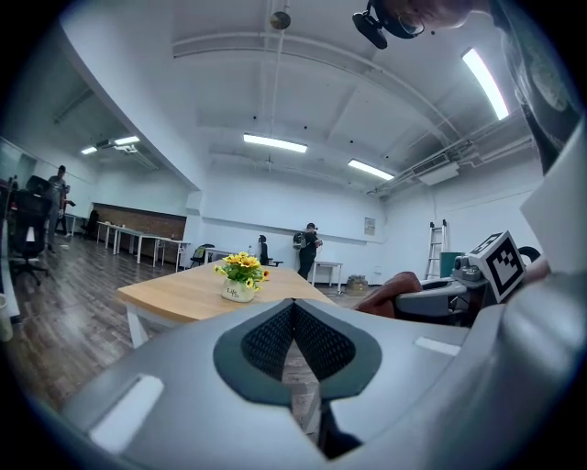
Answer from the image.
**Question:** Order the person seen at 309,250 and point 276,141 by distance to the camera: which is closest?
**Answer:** point 276,141

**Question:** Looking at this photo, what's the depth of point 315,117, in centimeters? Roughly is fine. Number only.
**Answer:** 229

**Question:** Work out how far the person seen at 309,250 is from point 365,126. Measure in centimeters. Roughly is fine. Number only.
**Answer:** 302

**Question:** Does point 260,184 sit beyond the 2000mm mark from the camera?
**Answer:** Yes

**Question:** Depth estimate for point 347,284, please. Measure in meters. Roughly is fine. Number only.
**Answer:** 3.92

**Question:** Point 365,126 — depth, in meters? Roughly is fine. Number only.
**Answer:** 2.29

